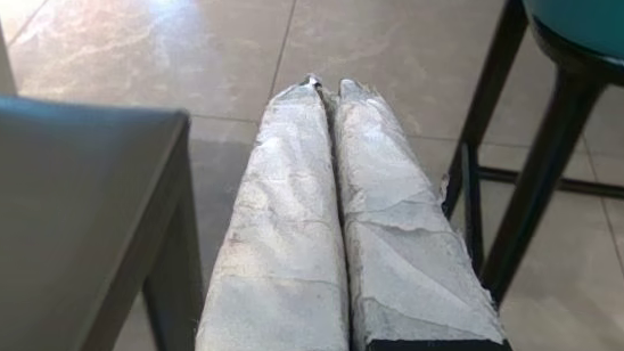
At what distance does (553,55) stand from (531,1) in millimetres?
51

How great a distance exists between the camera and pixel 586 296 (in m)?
1.155

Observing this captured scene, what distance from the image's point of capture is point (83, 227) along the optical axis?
392 millimetres

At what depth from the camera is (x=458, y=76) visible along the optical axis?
1604mm

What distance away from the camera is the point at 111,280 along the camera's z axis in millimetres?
366

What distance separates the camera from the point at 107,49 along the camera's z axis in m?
1.609

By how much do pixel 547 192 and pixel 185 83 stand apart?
3.083 feet

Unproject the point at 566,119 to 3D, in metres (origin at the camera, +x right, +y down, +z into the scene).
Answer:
(0.234, -0.053, 0.706)

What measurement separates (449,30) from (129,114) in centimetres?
137.7

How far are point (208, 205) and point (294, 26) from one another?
0.622 metres

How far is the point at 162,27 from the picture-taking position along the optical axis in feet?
5.542

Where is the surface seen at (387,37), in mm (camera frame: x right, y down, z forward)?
(168, -320, 1717)

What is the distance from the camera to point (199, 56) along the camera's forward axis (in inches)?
63.10

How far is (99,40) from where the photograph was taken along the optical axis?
1632 mm

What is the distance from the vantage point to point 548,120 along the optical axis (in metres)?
0.724

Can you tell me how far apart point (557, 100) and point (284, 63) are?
0.959m

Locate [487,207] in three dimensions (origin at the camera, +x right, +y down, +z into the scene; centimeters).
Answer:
(29.4, 5.4, 129.1)
